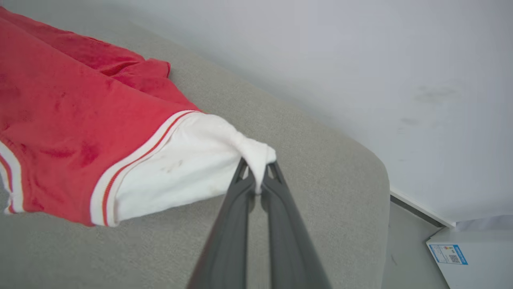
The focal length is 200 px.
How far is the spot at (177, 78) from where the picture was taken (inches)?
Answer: 16.6
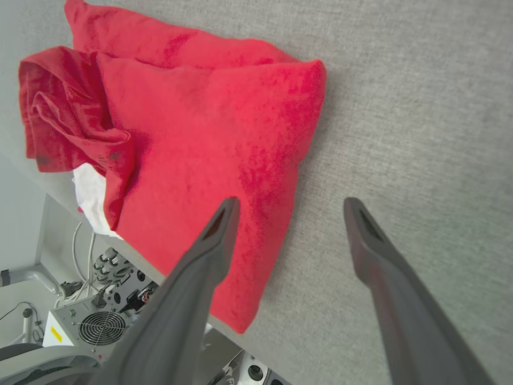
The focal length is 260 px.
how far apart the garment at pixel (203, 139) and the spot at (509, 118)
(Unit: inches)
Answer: 5.8
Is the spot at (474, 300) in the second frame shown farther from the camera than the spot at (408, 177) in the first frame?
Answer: Nope
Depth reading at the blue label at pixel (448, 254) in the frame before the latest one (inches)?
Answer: 26.5
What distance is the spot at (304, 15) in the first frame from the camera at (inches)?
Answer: 17.3
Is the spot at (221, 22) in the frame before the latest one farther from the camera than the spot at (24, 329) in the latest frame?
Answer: Nope
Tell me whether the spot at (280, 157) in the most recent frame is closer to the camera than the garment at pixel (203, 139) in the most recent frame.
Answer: Yep
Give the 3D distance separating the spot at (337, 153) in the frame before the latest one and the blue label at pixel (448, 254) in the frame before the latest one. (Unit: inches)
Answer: 27.2
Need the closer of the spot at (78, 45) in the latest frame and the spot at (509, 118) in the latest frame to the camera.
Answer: spot at (509, 118) in the latest frame
